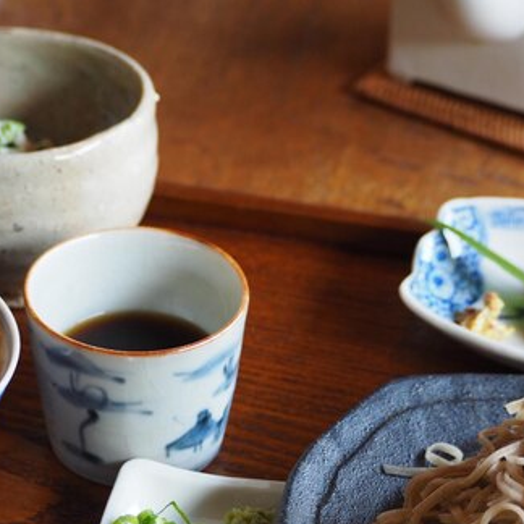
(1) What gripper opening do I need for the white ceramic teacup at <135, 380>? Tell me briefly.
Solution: The white ceramic teacup at <135, 380>: about 75 millimetres.
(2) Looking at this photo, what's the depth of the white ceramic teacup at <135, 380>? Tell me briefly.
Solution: Roughly 666 millimetres.
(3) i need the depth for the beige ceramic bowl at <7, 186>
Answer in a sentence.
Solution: I'd estimate 734 millimetres.
